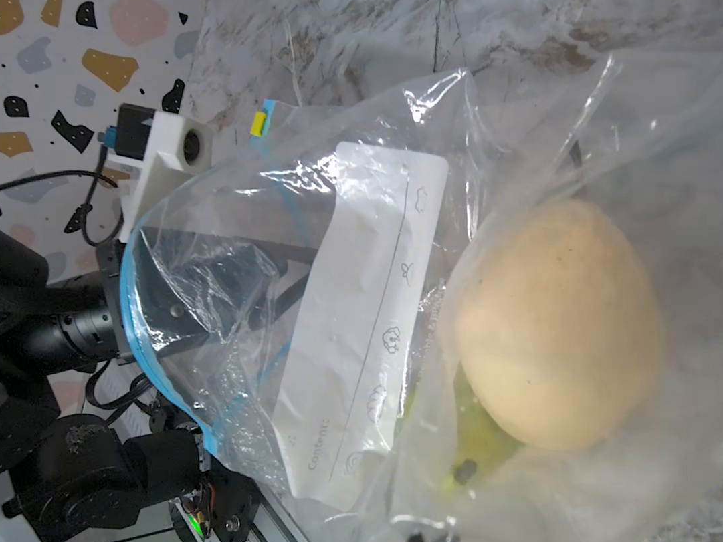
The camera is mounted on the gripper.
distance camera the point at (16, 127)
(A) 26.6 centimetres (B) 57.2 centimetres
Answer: B
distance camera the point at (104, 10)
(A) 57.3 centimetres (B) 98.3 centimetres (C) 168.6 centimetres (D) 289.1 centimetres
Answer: A
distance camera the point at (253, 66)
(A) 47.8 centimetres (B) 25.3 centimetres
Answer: A
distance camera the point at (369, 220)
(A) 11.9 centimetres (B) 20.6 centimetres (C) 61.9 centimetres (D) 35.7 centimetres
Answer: B
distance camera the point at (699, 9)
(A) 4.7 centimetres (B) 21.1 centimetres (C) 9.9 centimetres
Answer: B
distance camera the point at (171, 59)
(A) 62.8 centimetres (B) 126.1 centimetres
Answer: A
